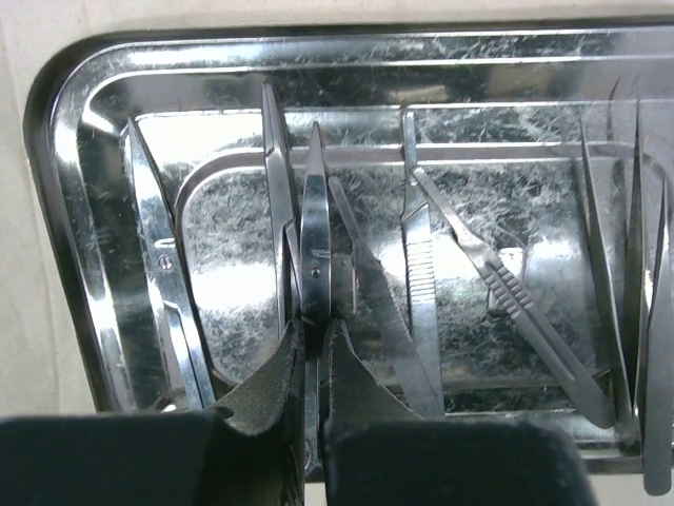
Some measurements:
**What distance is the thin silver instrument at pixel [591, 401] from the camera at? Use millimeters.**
162 millimeters

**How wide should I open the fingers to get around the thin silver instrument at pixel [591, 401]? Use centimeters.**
1.0 centimeters

